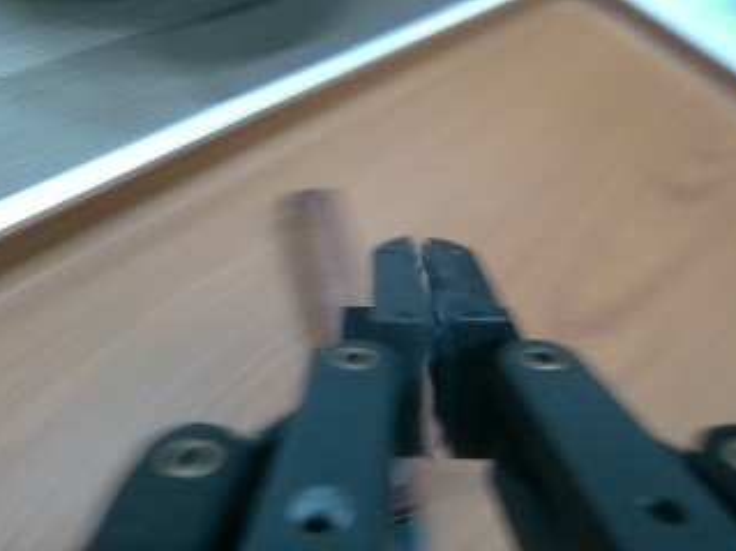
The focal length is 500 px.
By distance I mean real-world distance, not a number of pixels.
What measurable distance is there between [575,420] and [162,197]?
0.142 metres

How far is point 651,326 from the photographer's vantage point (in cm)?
17.9

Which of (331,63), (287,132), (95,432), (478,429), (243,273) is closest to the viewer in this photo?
(478,429)

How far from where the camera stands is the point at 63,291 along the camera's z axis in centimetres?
13.9

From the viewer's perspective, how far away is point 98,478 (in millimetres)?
119

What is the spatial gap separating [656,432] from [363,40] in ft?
0.663

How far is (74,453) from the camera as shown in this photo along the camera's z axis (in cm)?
12.0

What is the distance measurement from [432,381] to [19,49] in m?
0.203

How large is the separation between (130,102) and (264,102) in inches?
1.95

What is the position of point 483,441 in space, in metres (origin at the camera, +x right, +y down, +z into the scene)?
(0.019, 0.028, 0.084)

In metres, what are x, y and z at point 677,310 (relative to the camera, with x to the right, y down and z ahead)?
(0.115, 0.013, 0.185)

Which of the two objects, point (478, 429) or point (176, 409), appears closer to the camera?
point (478, 429)

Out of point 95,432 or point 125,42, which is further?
point 125,42

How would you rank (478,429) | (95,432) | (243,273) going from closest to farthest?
1. (478,429)
2. (95,432)
3. (243,273)

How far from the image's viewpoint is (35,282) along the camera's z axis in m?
0.139

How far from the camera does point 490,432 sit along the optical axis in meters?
0.081

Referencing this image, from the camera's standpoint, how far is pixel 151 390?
13.1cm

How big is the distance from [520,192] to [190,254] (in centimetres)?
12.7

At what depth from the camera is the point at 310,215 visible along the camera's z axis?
0.171 m

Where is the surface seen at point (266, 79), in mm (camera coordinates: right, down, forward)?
(-42, -82, 207)

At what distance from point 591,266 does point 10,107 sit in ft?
0.708

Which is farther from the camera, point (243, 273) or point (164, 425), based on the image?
point (243, 273)

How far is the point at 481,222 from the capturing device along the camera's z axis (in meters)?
0.187
